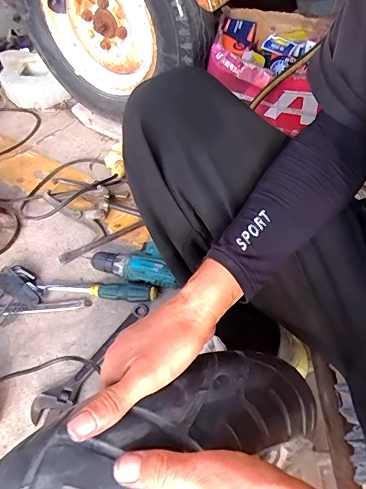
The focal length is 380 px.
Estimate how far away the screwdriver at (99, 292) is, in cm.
74.7
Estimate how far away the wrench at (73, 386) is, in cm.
66.8
